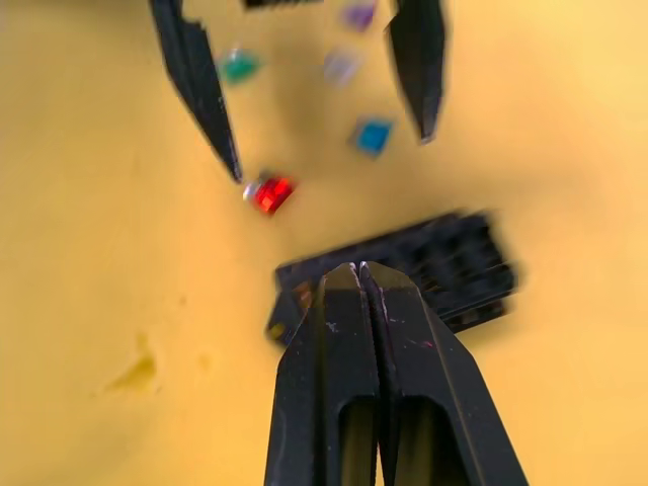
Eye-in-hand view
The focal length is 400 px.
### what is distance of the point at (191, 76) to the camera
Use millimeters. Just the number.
130

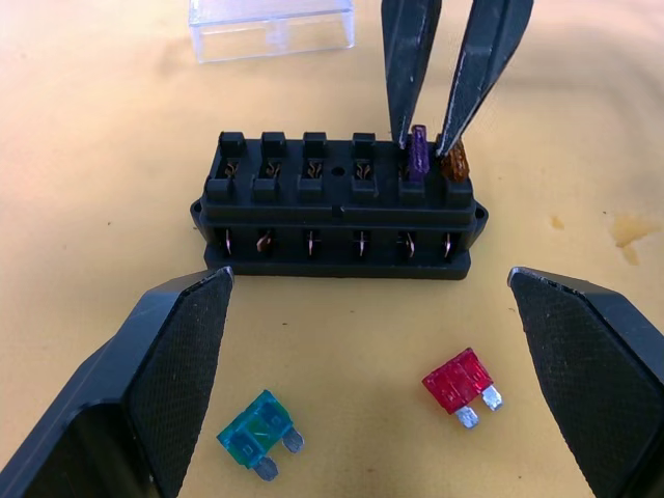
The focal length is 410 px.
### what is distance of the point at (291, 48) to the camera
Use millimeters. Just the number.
248

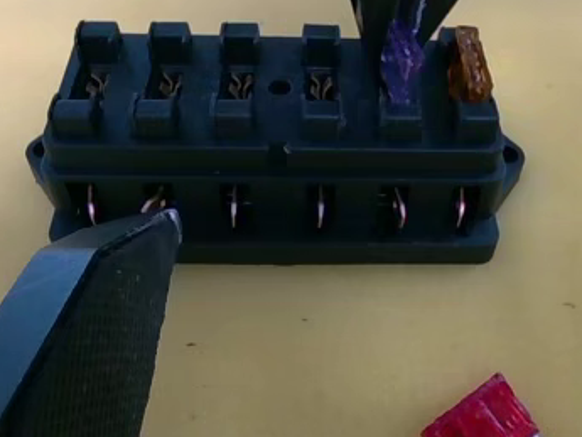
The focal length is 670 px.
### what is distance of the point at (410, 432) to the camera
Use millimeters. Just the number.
127

